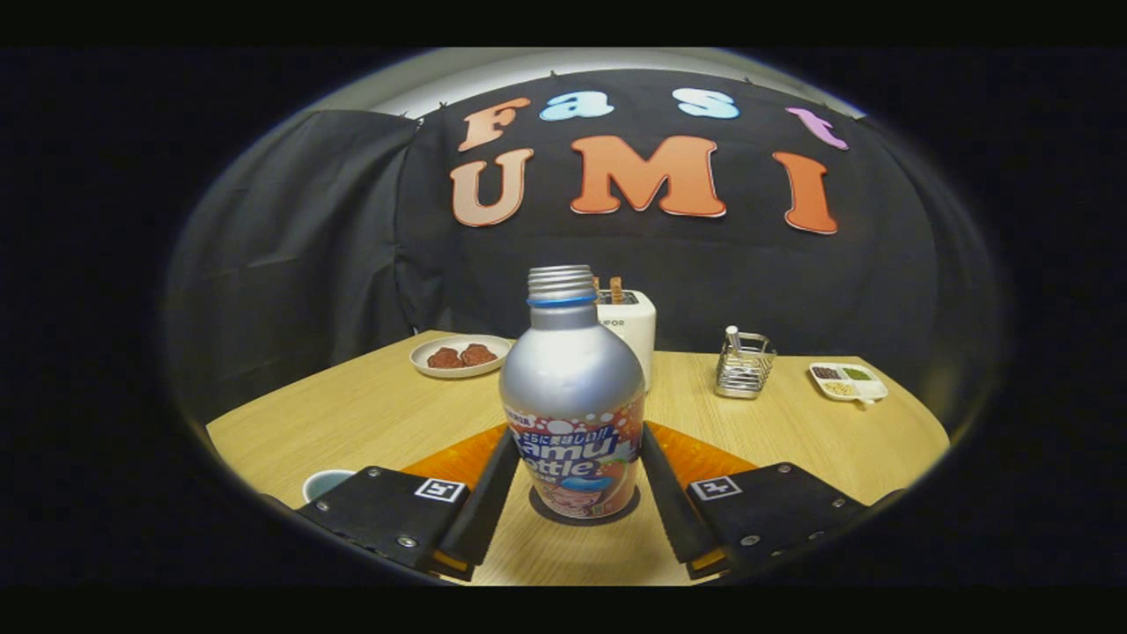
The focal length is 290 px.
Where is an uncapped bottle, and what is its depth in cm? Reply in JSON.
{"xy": [573, 395], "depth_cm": 10.3}
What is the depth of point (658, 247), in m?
0.616
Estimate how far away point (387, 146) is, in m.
0.624
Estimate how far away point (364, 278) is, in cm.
72.6
